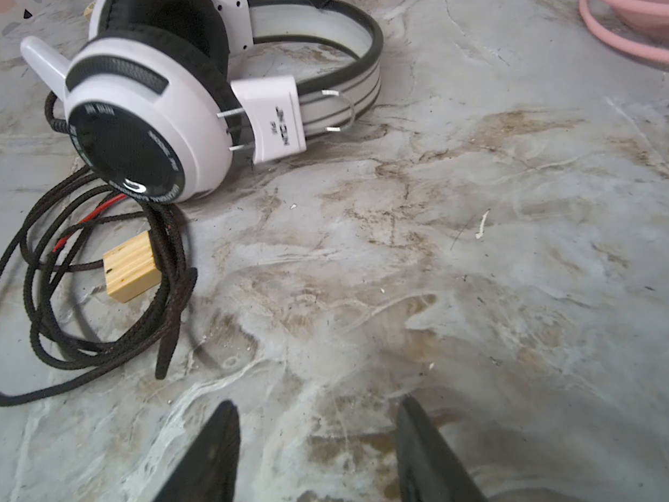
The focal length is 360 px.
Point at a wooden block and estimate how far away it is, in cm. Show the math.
Pixel: (130, 271)
Opposite edges: (106, 282), (153, 257)
Apparent size = √((153 - 106)² + (282 - 257)²) = 53 px
Real size ≈ 3.1 cm
Depth = focal length · real size / apparent size = 360 · 3.1 / 53 = 21.1 cm
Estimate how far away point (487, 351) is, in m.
0.164
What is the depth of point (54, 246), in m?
0.250
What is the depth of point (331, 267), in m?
0.203
